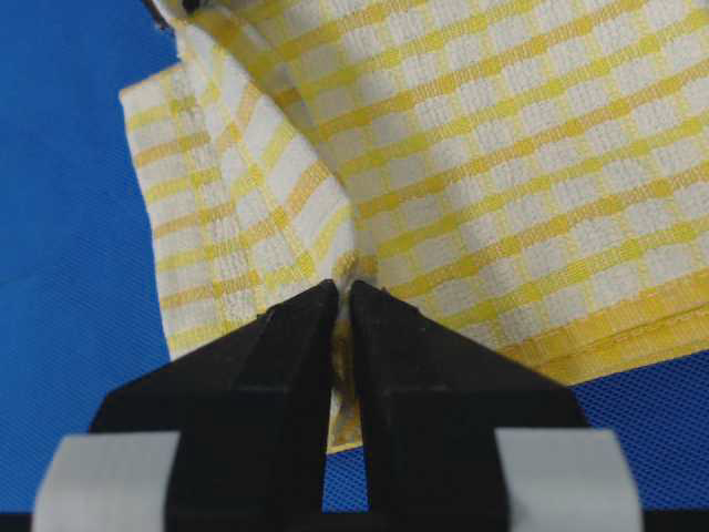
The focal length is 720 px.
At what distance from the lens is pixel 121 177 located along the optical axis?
256 mm

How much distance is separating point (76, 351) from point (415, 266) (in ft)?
0.39

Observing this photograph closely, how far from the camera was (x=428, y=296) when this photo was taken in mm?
207

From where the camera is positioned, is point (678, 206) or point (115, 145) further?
point (115, 145)

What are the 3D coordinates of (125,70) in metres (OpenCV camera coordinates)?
(-0.083, -0.077, 0.268)

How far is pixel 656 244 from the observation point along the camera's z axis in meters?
0.19

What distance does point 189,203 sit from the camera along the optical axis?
0.24 meters

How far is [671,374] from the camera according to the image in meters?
0.19

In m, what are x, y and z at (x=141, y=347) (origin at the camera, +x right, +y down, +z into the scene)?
(-0.068, 0.023, 0.236)

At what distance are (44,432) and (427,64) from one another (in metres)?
0.17

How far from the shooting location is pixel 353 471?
206 mm

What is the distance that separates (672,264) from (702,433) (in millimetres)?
44

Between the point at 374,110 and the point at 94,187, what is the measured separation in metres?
0.11

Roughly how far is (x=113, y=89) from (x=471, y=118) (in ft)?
0.45

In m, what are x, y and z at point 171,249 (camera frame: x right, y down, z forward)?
(-0.059, -0.009, 0.236)

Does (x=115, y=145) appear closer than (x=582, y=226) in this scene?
No

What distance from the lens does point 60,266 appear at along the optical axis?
254mm

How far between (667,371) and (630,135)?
0.217ft

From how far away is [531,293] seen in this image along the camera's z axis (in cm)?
19.9

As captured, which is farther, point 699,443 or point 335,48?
point 335,48

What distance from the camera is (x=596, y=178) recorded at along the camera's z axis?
0.20m
